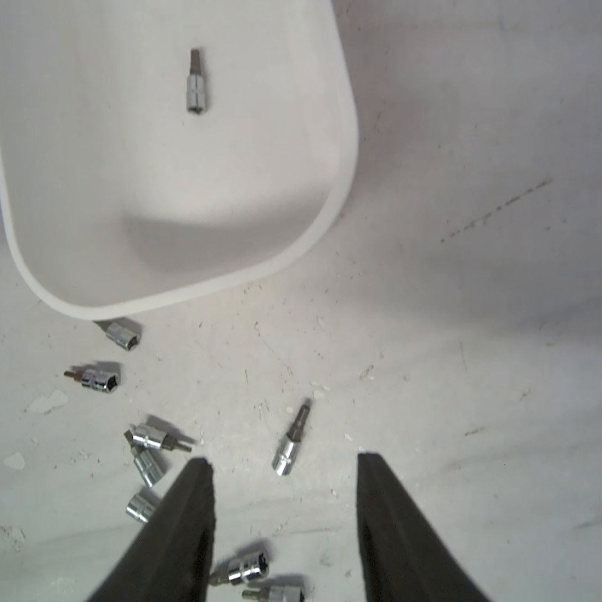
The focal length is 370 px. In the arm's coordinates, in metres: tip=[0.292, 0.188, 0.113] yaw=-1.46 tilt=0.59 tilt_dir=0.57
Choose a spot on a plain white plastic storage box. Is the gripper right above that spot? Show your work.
Plain white plastic storage box: pixel (161, 205)
Spot straight below the gripper: (339, 379)
Offset right in the picture ≈ -0.106 m
Offset up in the picture ≈ 0.090 m
Picture right, in the arm's axes = (cos(yaw), sin(yaw)) = (cos(-1.46), sin(-1.46)) = (0.111, -0.994)
Picture up, in the arm's axes = (-sin(yaw), cos(yaw)) = (0.994, 0.111)
Move = offset right × picture right + offset up × picture up = -0.106 × (0.111, -0.994) + 0.090 × (0.994, 0.111) = (0.078, 0.115) m
New position = tip + move = (0.292, 0.188) + (0.078, 0.115) = (0.370, 0.303) m
Length of the move = √(0.078² + 0.115²) = 0.139 m
Lined up (within 0.02 m)? 0.139 ≥ 0.02, so no
